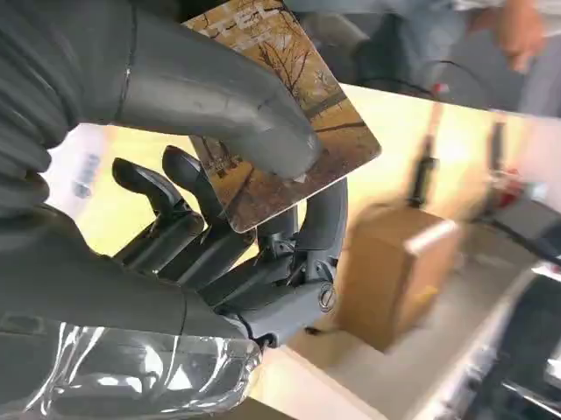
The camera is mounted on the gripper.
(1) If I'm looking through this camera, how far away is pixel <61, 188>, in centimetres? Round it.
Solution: 37 cm.
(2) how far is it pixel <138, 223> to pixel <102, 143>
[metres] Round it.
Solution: 0.11 m.
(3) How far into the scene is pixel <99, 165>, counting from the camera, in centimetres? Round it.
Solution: 39 cm.
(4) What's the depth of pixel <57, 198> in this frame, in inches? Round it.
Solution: 15 in.
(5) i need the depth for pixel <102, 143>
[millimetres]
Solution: 386 mm.
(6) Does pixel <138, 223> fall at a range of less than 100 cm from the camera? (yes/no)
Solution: Yes.
